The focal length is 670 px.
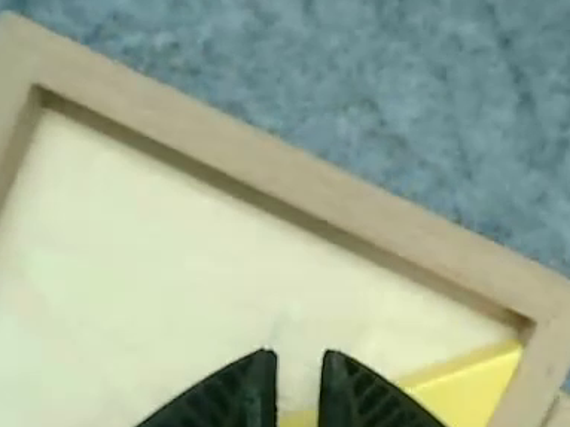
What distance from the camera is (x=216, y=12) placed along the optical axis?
0.427 ft

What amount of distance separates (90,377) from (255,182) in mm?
51

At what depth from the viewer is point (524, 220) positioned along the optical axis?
0.127 m

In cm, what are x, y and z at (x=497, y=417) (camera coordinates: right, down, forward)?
(3.9, 3.8, 12.1)

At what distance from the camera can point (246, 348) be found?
129 mm

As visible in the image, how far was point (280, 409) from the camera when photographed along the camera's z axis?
0.127 m

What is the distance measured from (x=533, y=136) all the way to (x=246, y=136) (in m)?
0.054

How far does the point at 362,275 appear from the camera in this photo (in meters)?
0.127

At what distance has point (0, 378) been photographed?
0.437 ft

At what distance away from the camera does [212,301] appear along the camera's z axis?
0.426 feet

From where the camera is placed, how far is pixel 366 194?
0.122 meters

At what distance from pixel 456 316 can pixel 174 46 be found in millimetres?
74

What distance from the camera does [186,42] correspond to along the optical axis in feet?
0.429

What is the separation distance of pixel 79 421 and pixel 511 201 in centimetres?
9.4

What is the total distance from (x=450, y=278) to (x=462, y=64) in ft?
0.133

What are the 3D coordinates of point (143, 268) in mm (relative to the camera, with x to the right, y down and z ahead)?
(-27, 11, 131)

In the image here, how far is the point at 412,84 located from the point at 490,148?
0.019 m

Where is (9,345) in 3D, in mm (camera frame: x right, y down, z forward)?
(-53, 26, 133)
